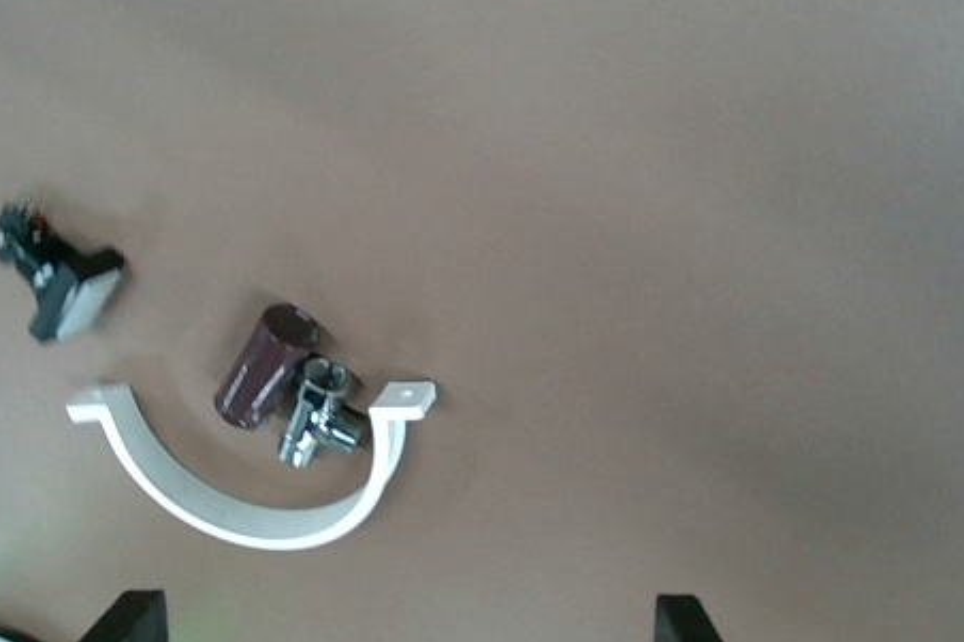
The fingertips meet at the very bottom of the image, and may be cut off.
The gripper should point straight at the dark cylinder near (x=259, y=363). How far must it move in each in-plane direction? Use a full sentence. Move 3.4 inches to the left and 1.0 inches up to align with the dark cylinder near (x=259, y=363).
Based on this wrist cam shot, is the clip near (x=233, y=506) left of where the TCP is now? (Y/N) Y.
Would a 4 inches advance of the TCP along its approach vector fall short of the dark cylinder near (x=259, y=363)? (Y/N) Y.
Depth reading at the clip near (x=233, y=506)? Tell me briefly. The clip near (x=233, y=506) sits about 18.1 inches away.
